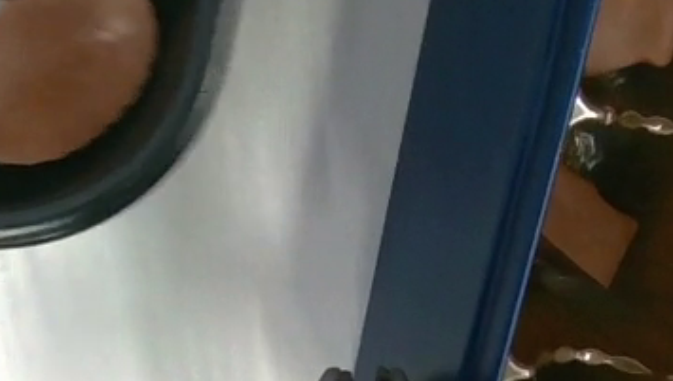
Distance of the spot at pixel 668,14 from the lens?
13.9 cm.

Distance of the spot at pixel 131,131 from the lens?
14.1 cm.

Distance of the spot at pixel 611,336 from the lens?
14.5 cm.

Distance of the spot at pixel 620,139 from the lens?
15.6 cm.

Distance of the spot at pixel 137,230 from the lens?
16.4 cm.

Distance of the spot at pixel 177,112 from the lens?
13.9 cm.

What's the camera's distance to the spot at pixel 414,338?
14.4 cm.

